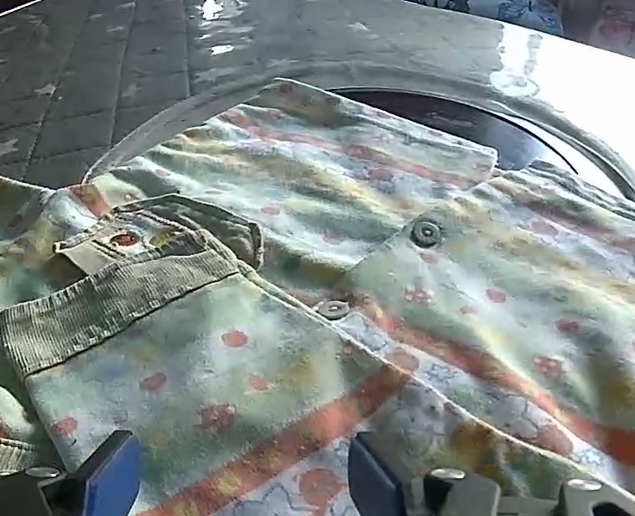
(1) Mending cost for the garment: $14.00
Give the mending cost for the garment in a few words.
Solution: $14.00
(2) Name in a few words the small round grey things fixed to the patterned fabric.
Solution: Buttons
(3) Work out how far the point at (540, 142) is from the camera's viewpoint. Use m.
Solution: about 0.384 metres
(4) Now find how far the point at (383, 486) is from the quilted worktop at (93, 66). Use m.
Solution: about 0.478 metres
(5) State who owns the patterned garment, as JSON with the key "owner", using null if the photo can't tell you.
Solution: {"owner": null}
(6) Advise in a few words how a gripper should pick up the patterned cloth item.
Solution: Pinch a fold gently and lift slowly.
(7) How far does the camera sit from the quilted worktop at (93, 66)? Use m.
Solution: about 0.486 metres
